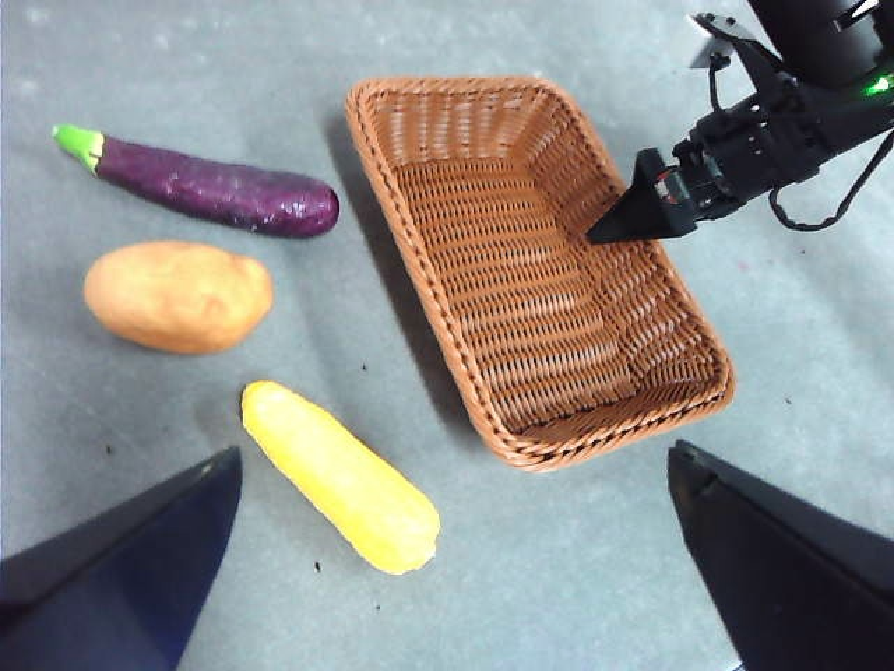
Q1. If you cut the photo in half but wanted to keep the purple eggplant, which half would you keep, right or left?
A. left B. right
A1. A

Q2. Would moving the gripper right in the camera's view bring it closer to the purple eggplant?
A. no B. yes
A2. A

